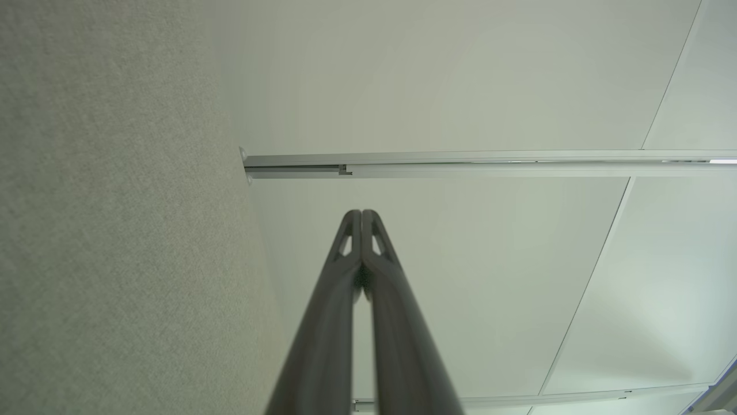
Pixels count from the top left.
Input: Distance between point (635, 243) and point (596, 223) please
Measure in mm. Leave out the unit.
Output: 168
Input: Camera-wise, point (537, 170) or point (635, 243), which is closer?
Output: point (537, 170)
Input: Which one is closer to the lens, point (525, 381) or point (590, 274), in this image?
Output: point (590, 274)
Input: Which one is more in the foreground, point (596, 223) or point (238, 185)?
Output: point (238, 185)
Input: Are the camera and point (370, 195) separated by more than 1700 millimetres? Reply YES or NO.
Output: NO
